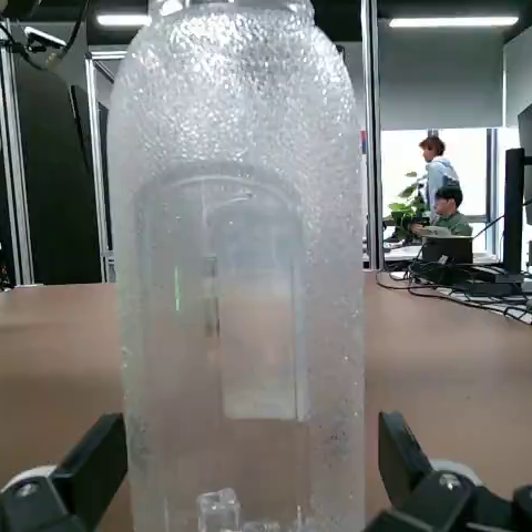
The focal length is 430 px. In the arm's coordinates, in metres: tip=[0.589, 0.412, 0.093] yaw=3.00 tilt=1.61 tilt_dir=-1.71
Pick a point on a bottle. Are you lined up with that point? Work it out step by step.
Bottle: pixel (235, 128)
Going straight down, the gripper lands: below the picture
Error right in the picture ≈ -0.001 m
Error up in the picture ≈ -0.022 m, ignoring height (the point only appears above the landing spot because of the viewpoint)
Picture right, in the arm's axes = (cos(yaw), sin(yaw)) = (cos(3.00), sin(3.00)) = (-0.990, 0.141)
Picture up, in the arm's axes = (-sin(yaw), cos(yaw)) = (-0.141, -0.990)
Move = error right × picture right + error up × picture up = -0.001 × (-0.990, 0.141) + (-0.022) × (-0.141, -0.990) = (0.004, 0.022) m
Target = tip + move = (0.589, 0.412) + (0.004, 0.022) = (0.593, 0.434) m
Distance to move = √(0.004² + 0.022²) = 0.022 m
Lined up (within 0.02 m)? 0.022 ≥ 0.02, so no
